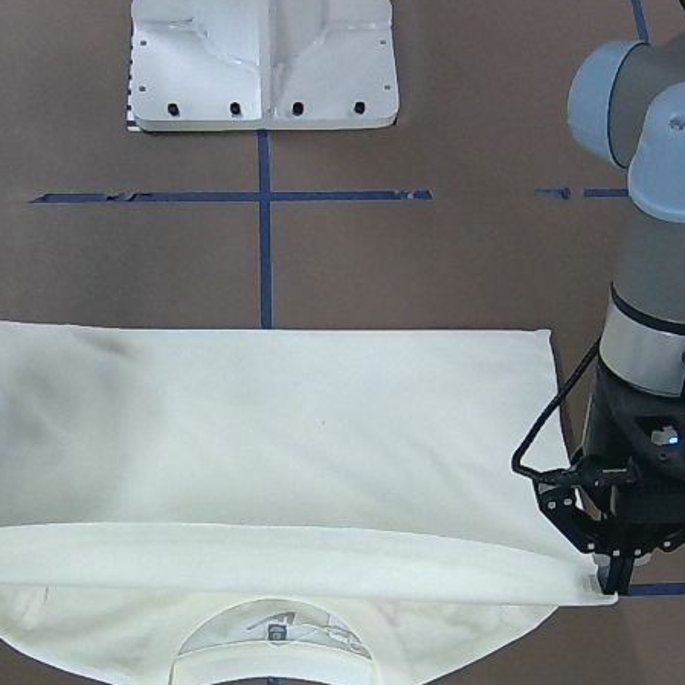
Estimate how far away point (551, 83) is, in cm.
107.2
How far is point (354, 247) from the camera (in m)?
0.97
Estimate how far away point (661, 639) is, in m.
0.84
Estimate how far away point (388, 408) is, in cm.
87.9
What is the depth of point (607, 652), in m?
0.83
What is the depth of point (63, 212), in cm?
97.4
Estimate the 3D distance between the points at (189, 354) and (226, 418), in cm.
6.4
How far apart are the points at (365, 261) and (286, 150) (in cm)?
14.8
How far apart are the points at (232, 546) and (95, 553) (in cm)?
9.6
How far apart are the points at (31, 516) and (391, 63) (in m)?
0.58
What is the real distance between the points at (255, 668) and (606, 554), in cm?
28.3
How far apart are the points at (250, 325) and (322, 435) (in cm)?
12.6
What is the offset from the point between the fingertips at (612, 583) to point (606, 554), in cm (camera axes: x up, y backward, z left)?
2.2, 2.8, 1.1
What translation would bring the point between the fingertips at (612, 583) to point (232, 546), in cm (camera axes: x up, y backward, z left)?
2.3, -2.5, 26.5
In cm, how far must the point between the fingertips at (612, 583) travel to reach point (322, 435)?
27.5
